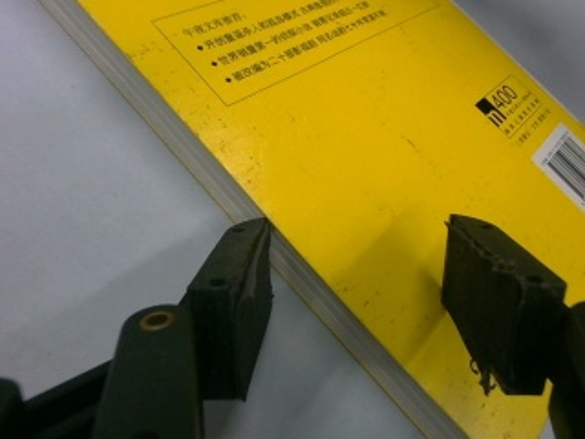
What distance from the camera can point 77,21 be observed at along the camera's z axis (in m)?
0.127

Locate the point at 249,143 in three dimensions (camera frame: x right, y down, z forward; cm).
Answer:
(-1.1, -1.9, 10.3)

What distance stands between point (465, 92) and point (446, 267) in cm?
9.9

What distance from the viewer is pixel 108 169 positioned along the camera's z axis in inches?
4.42

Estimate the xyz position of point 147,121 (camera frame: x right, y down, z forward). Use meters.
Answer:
(-0.043, -0.029, 0.122)

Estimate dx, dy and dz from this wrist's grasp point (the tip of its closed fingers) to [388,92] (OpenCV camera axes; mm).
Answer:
(15, -54, 29)

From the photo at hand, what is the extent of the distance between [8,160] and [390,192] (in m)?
0.102

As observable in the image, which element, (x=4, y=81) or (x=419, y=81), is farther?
(x=419, y=81)

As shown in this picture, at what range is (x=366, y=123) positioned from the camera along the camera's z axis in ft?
0.416

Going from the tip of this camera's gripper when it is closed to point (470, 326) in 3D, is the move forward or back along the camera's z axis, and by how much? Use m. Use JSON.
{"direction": "back", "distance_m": 0.029}

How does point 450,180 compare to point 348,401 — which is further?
point 450,180

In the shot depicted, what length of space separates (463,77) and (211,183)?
0.393 feet

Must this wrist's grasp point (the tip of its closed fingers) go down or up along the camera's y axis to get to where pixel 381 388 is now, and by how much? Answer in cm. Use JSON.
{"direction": "down", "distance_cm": 3.9}

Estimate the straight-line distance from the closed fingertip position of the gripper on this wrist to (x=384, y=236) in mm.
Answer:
11

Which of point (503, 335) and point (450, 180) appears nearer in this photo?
point (503, 335)

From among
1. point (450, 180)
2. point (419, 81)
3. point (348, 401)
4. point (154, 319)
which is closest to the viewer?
point (154, 319)

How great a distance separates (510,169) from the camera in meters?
0.149

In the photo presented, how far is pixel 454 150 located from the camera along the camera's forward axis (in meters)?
0.139

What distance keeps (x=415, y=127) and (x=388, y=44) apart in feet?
0.143

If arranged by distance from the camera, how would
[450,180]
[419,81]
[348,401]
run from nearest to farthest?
[348,401]
[450,180]
[419,81]

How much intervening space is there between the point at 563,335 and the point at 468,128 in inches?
4.22

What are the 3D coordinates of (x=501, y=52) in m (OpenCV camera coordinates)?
(0.102, -0.082, 0.184)

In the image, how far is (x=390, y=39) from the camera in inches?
6.28

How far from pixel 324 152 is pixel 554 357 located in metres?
0.073

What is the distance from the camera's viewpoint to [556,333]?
0.065 meters

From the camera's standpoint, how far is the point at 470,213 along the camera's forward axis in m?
0.125

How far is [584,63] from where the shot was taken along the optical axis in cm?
21.8
